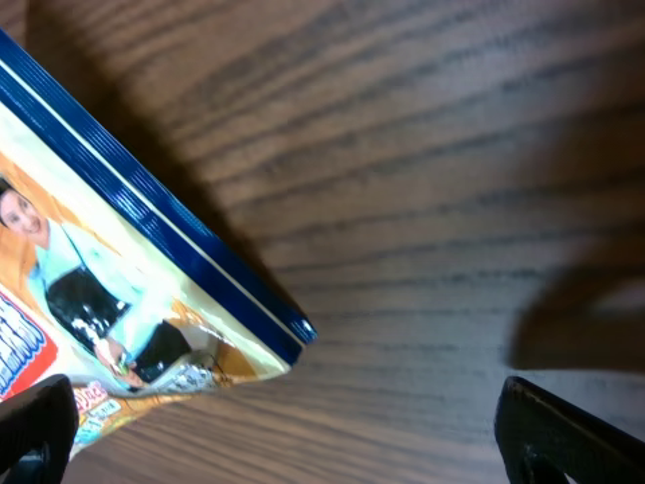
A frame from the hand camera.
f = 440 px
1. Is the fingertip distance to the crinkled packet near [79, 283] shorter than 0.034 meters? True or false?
false
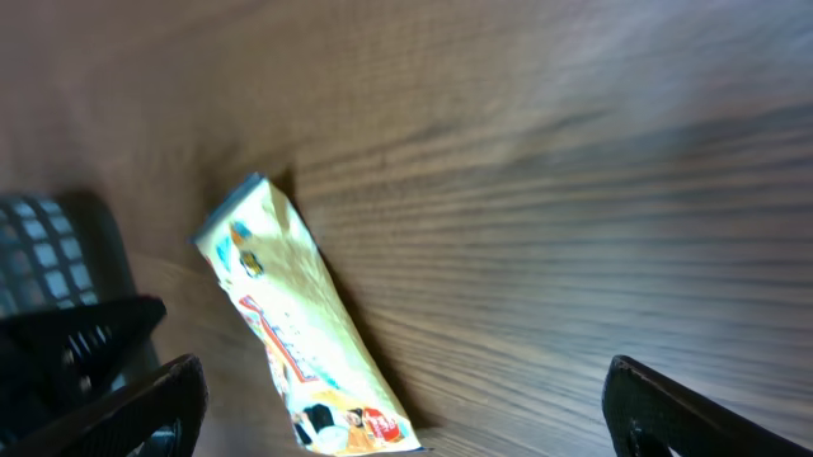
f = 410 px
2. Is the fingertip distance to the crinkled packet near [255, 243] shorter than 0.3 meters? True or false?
true
